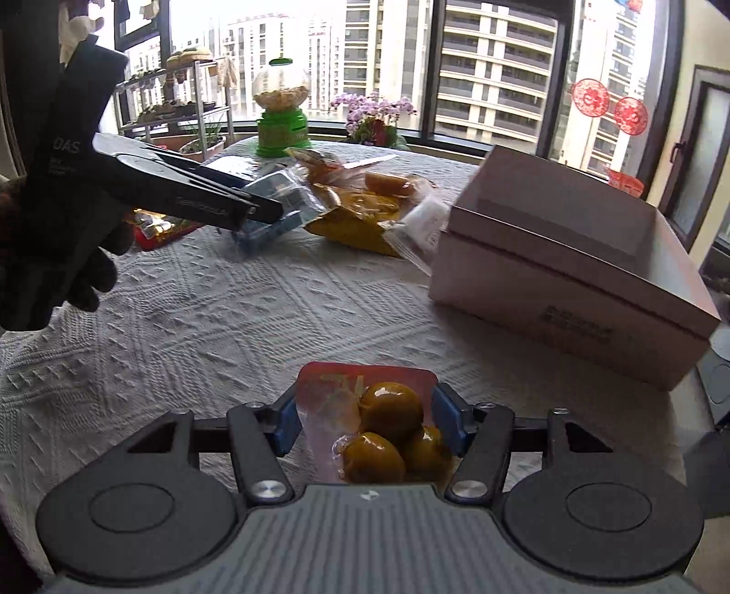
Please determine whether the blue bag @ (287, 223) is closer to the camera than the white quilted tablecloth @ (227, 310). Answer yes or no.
No.
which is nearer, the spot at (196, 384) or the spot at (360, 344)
The spot at (196, 384).
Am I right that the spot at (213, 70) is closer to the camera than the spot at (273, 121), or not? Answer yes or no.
No.
